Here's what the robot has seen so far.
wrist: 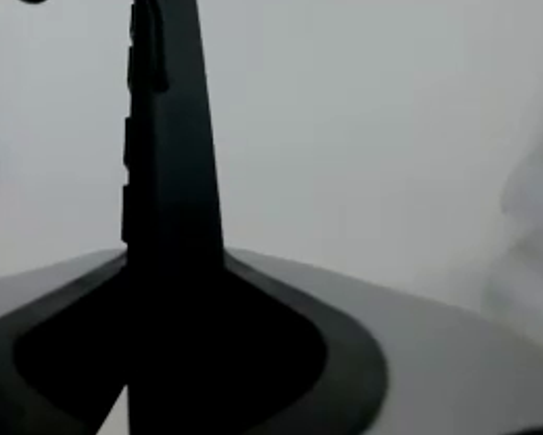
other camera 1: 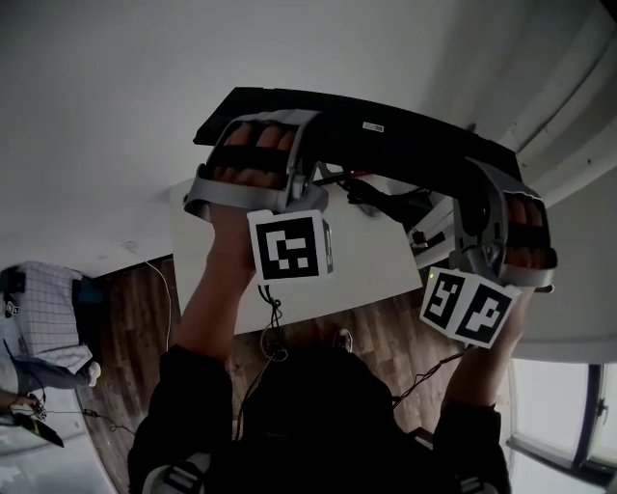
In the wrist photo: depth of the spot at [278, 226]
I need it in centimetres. Maybe 70.3 cm.
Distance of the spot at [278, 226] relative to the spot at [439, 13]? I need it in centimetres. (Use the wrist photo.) Estimated: 57.3 cm.
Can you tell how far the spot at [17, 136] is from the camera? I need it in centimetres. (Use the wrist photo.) That's 54.3 cm.
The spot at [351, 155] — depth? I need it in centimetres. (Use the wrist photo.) About 66.5 cm from the camera.
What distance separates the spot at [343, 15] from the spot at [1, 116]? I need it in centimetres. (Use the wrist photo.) Best guess: 79.2 cm.
